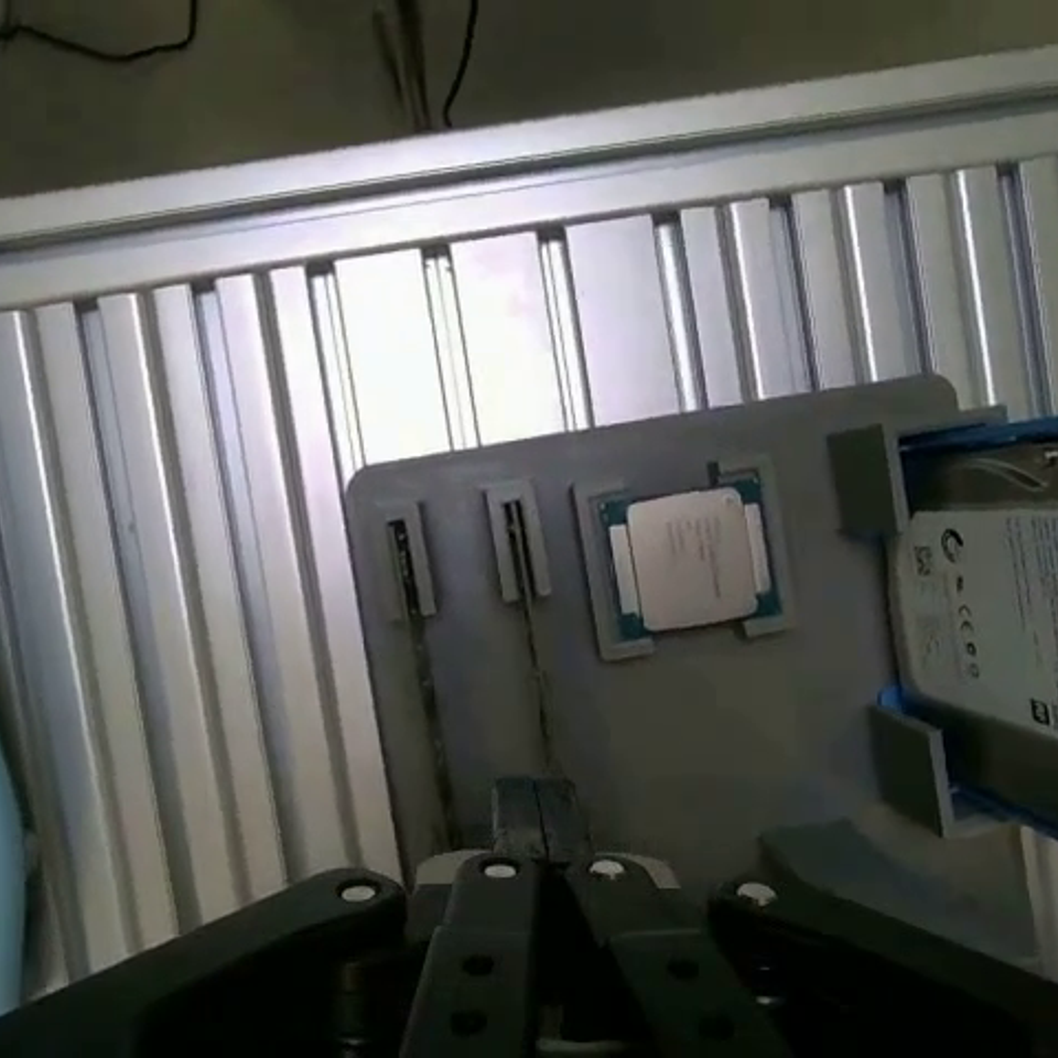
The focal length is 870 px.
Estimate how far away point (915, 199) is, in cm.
29.8
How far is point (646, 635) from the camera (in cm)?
28.0
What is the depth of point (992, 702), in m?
0.239
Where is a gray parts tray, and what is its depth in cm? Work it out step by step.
Position in the image: (702, 739)
Endpoints: (375, 699), (887, 620)
Size in pixels = sqrt((887 - 375)^2 + (699 - 620)^2) = 518 px
Actual size ≈ 17.5 cm
Depth = focal length * actual size / size in pixels = 870 * 17.5 / 518 = 29.4 cm
